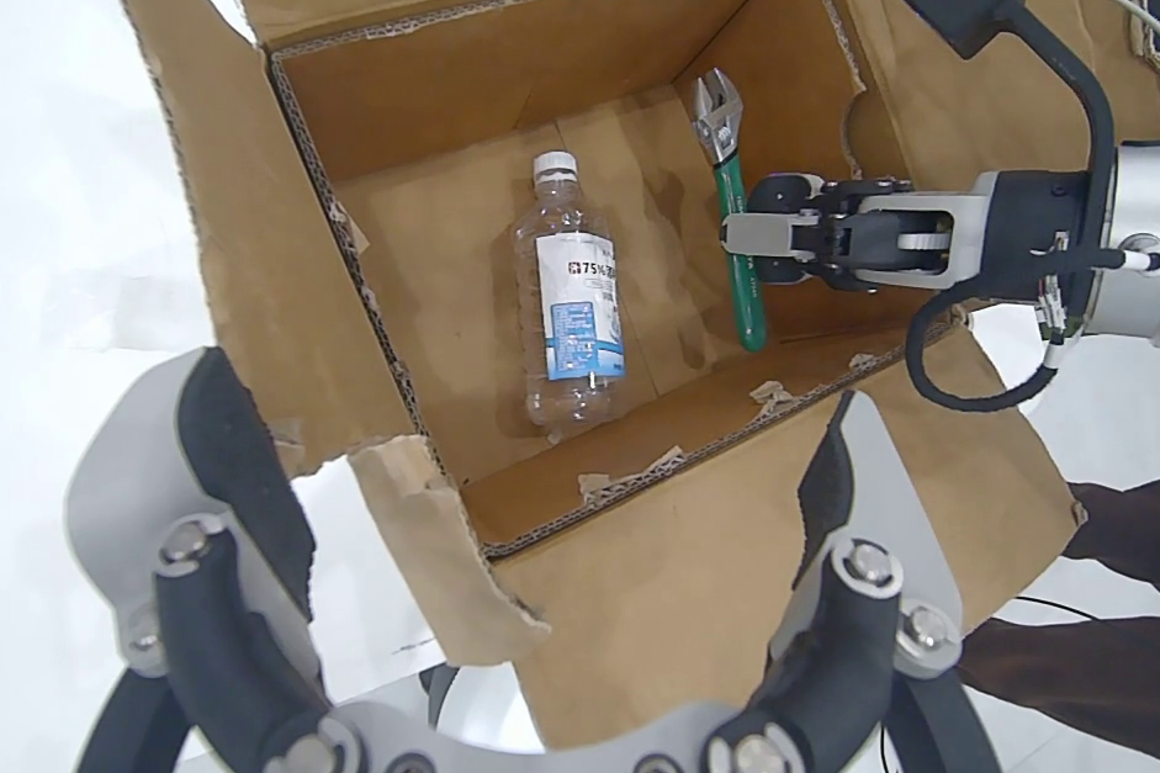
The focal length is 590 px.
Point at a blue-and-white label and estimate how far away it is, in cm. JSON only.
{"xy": [581, 314], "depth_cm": 36.4}
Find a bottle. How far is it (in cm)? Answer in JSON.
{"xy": [565, 255], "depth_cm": 36.8}
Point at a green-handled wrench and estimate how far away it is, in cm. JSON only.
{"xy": [718, 106], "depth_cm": 33.3}
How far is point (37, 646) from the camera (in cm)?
33.0
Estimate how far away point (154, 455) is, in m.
0.083
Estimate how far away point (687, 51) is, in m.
0.407
